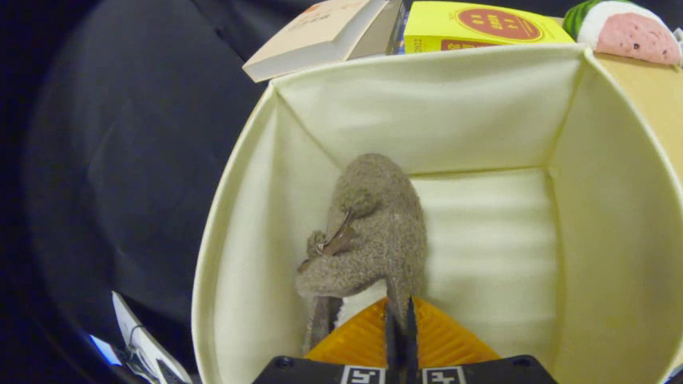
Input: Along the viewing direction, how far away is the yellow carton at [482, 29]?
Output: 243 mm
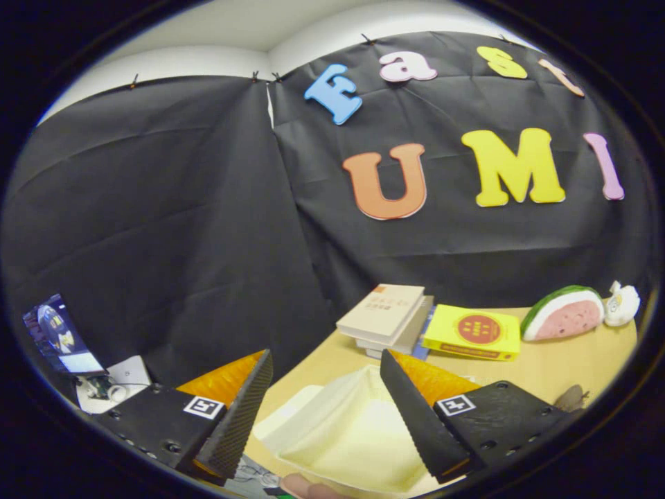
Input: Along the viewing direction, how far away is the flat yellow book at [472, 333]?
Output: 449 mm
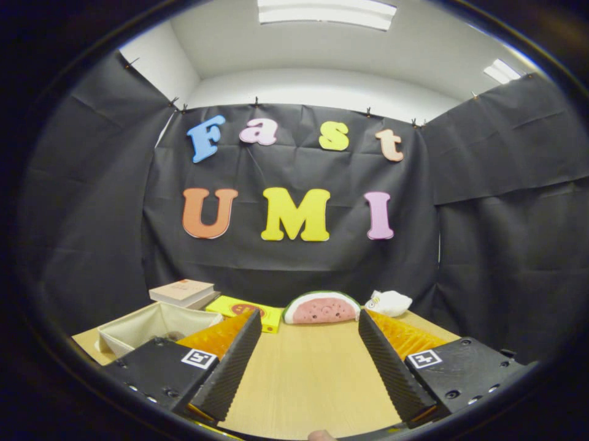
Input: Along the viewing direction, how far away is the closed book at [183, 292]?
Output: 634 mm
